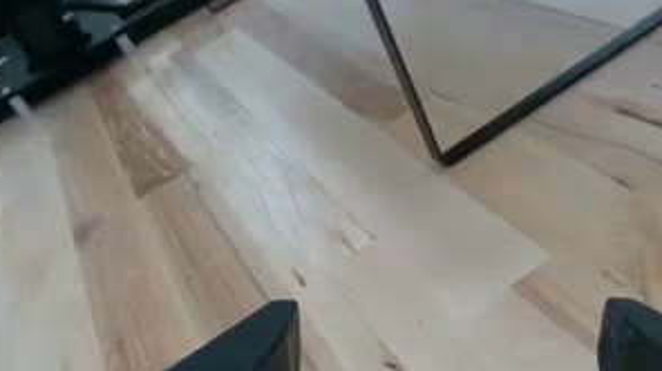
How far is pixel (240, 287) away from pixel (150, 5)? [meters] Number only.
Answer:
0.454
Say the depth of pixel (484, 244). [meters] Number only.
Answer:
0.290
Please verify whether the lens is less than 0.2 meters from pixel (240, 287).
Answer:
No
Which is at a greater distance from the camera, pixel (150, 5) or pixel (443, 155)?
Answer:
pixel (150, 5)
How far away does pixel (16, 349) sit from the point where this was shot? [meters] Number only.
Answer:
0.376
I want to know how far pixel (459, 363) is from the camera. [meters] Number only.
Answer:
0.249
